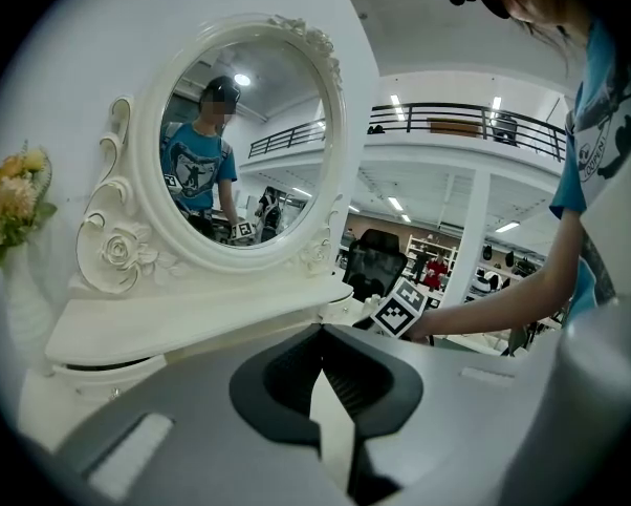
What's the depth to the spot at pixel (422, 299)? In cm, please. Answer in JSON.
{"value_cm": 25.0}
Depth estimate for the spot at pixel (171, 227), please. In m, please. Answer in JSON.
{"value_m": 0.209}
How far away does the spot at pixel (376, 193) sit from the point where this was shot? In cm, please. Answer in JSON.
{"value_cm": 394.3}
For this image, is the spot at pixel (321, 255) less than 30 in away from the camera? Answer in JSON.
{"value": true}
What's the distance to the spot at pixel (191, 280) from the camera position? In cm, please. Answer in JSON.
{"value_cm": 27.0}
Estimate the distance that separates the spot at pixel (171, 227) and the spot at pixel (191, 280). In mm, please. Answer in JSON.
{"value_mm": 116}
